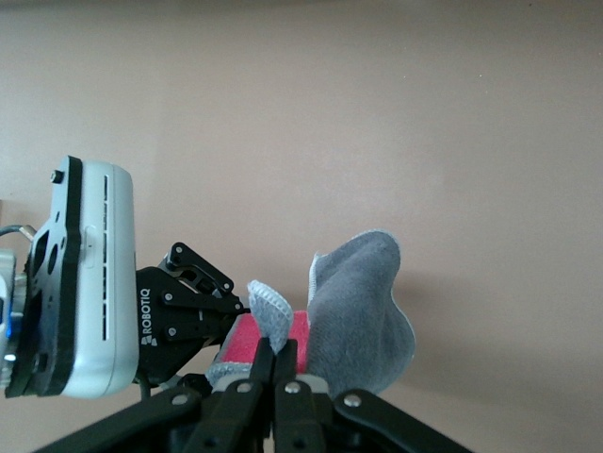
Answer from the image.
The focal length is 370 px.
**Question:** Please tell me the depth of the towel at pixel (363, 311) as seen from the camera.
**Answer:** Roughly 18.8 centimeters.

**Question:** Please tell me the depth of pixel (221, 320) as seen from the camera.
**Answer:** Roughly 27.7 centimeters.

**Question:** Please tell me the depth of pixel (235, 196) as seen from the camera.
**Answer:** Roughly 55.9 centimeters.

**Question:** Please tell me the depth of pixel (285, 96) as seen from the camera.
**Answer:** Roughly 54.4 centimeters.

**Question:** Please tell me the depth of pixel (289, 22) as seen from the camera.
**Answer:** Roughly 54.8 centimeters.

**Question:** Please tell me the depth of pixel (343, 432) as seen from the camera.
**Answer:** Roughly 10.5 centimeters.

